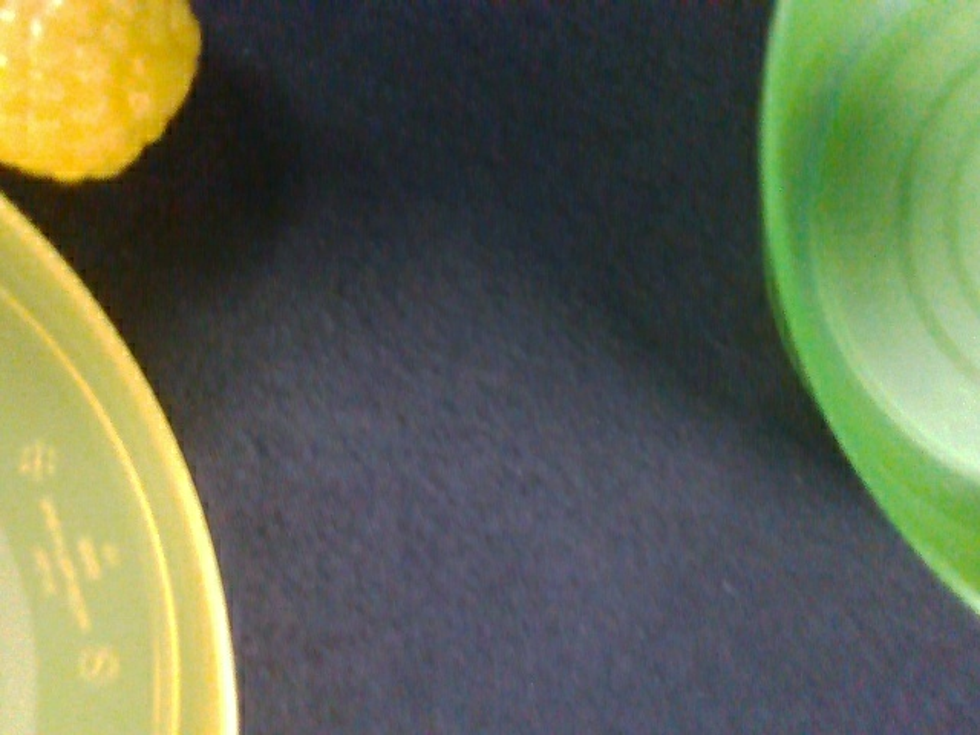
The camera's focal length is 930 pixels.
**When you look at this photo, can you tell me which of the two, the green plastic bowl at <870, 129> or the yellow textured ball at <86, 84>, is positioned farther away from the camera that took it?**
The green plastic bowl

